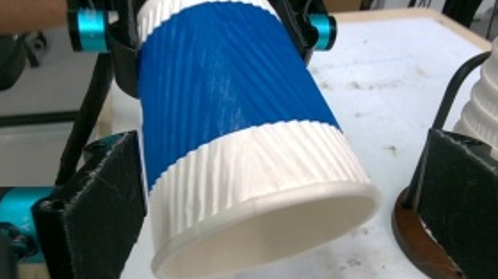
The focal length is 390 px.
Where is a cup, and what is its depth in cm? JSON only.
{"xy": [262, 189], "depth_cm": 9.1}
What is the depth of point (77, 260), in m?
0.074
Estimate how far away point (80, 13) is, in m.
0.150
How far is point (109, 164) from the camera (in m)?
0.089
